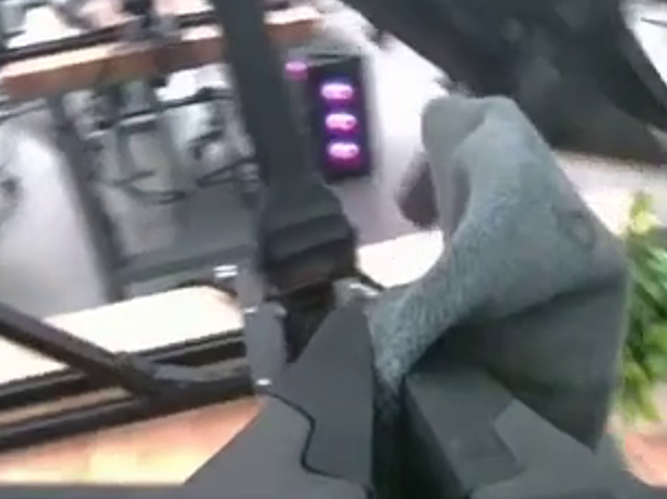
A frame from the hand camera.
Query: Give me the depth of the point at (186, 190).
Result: Approximately 255.9 cm.
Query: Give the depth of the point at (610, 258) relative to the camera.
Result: Approximately 10.1 cm.
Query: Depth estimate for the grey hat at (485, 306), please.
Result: Approximately 9.5 cm.
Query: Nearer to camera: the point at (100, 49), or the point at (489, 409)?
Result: The point at (489, 409).
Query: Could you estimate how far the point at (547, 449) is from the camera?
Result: Approximately 6.5 cm.
